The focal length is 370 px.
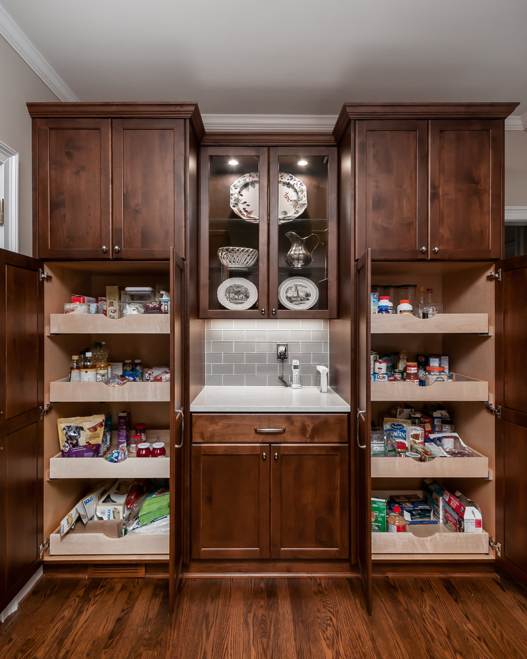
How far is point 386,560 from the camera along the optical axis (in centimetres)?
199

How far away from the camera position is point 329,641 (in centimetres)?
162

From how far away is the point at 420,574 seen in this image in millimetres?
2037

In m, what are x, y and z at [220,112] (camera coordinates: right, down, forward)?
(-0.28, -1.41, 2.40)

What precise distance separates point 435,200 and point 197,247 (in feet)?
4.53

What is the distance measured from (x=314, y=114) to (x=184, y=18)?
0.99 metres

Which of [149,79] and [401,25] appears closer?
[401,25]

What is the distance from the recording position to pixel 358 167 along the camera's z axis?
200 centimetres

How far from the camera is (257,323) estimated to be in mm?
2662

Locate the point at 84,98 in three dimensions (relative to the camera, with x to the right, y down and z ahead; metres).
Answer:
(-1.13, -1.45, 2.32)

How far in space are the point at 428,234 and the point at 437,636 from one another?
6.30 ft

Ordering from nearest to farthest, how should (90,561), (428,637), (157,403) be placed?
(428,637) < (90,561) < (157,403)

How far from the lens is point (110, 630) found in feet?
5.53

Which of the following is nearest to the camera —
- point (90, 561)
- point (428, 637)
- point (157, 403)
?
point (428, 637)

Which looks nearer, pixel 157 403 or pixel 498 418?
pixel 498 418

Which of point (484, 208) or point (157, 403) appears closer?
point (484, 208)

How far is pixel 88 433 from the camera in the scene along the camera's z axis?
2.08m

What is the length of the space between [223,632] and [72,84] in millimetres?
3016

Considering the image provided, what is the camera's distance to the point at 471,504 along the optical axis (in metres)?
2.11

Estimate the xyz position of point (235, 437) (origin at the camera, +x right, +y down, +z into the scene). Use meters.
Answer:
(-0.15, 0.59, 2.03)

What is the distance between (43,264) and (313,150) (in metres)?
1.72

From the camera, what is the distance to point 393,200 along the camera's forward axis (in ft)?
6.59

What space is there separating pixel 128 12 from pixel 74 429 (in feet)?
6.78
